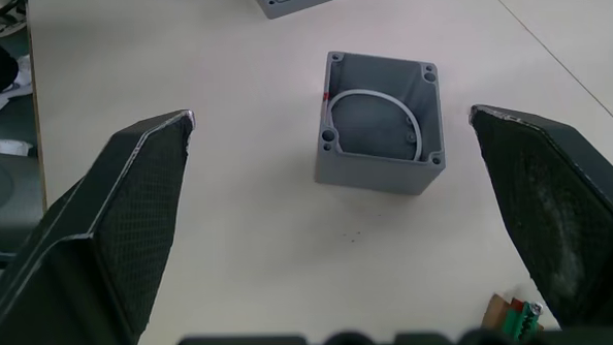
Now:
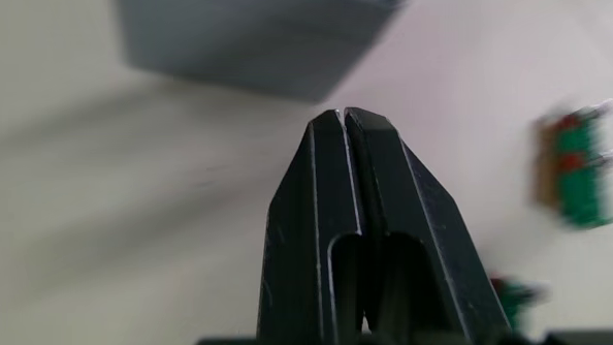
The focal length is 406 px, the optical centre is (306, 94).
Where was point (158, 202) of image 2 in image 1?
[351, 251]
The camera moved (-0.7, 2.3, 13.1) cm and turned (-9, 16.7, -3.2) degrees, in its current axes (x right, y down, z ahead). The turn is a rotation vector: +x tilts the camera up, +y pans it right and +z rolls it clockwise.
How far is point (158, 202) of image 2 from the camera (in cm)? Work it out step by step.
In image 1: (351, 251)
Lens distortion: small
With the camera's turn undone = (351, 251) rotated by (9, -16.7, 3.2) degrees = (225, 181)
Disparity in x = 225 - 158 = 67 px
Pixels from centre = 225 - 306 = -81 px
Depth = (focal length * move right - pixels from centre * move ahead) / disparity = (406 * (-0.7) - (-81) * 13.1) / 67 = (-284.2 - (-1061.1)) / 67 = 776.9 / 67 = 11.6 cm
